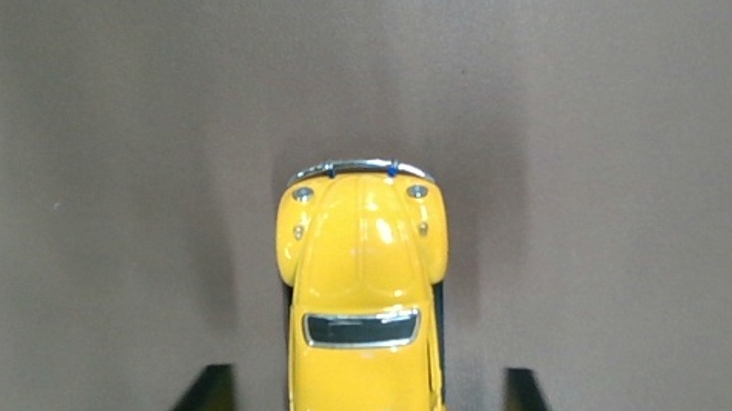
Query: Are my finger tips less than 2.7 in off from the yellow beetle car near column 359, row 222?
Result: Yep.
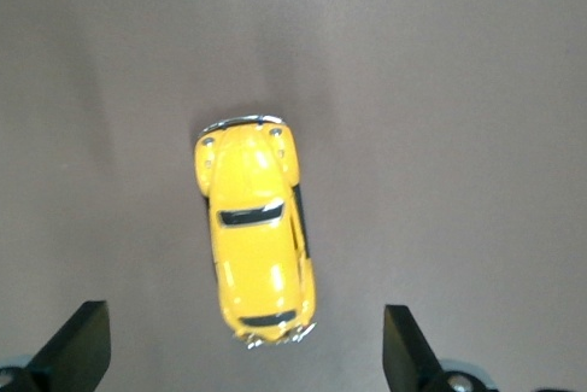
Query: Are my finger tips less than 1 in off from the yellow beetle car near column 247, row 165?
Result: Nope.
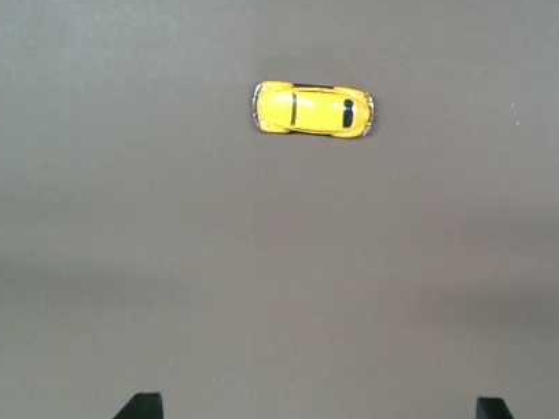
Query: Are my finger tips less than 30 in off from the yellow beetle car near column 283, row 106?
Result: Yep.
